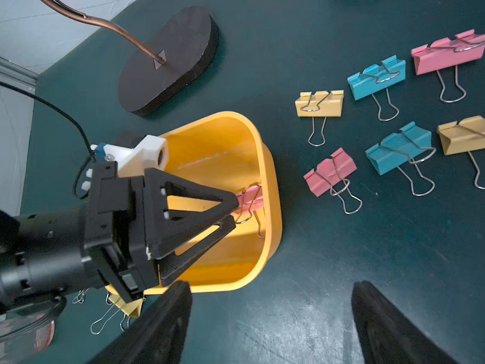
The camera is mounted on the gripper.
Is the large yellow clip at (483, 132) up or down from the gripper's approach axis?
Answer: Up
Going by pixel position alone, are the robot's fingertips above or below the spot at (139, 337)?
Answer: Above
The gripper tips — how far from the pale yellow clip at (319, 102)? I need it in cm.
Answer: 18.7 centimetres
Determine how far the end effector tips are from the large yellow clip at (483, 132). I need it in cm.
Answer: 21.6 centimetres
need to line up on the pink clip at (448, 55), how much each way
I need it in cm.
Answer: Right by 17.7 centimetres, up by 10.0 centimetres
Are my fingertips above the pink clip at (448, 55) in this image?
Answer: No
